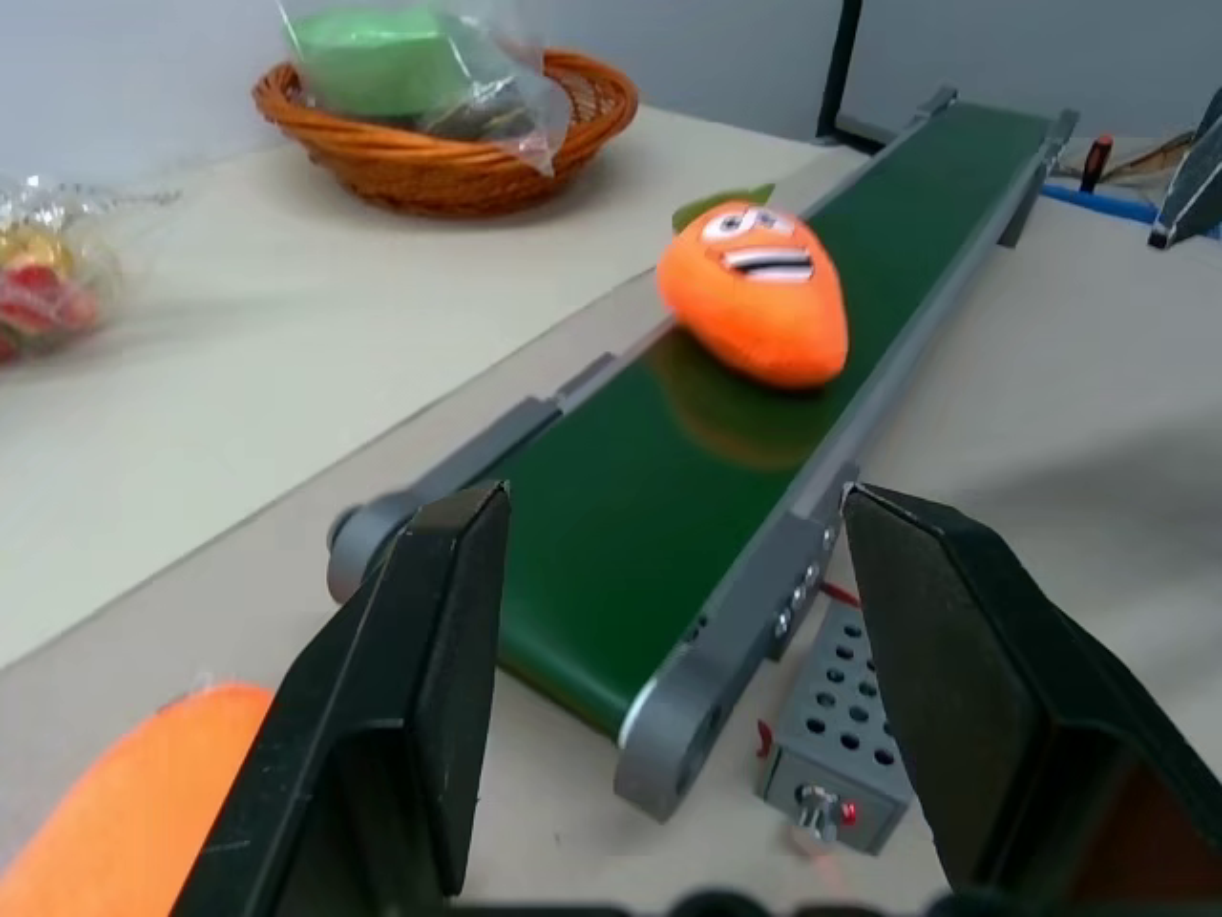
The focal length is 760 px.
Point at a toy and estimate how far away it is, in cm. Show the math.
Position in the image: (758, 295)
Edges: (689, 224), (842, 367)
Size in the image = √((842 - 689)² + (367 - 224)²) = 209 px
Actual size ≈ 7.8 cm
Depth = focal length × actual size / size in the image = 760 × 7.8 / 209 = 28.4 cm
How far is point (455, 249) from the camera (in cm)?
49.8
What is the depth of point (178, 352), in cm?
38.7
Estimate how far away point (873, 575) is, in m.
0.097
